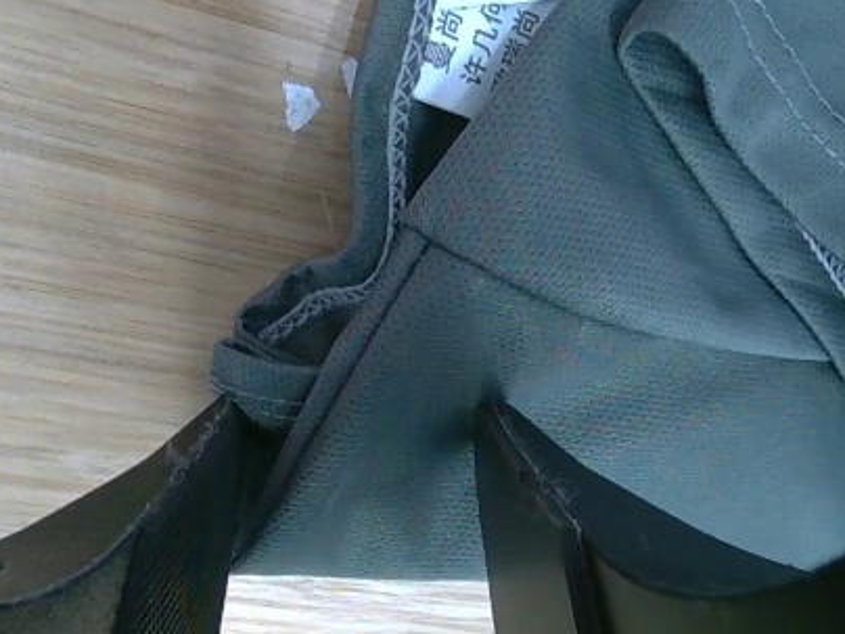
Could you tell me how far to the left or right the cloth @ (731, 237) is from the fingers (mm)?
Right by 70 mm.
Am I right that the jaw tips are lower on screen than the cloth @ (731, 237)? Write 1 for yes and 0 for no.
1.
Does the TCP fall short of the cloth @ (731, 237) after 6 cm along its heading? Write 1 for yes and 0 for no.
0
